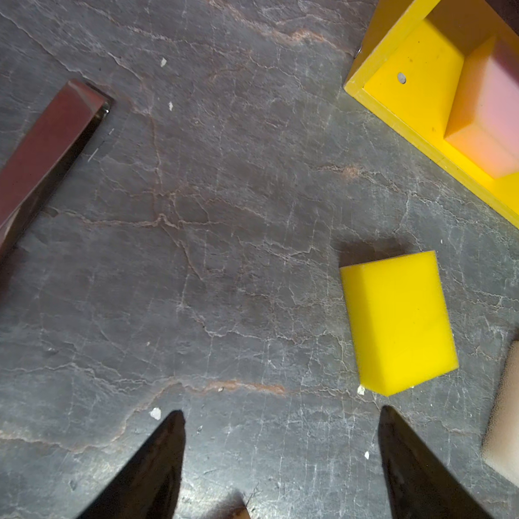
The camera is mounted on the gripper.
The vertical direction in the picture that takes the small yellow sponge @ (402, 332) to the yellow base tier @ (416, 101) is up.
For it to be horizontally centred in the picture, the yellow base tier would have to travel to the left.
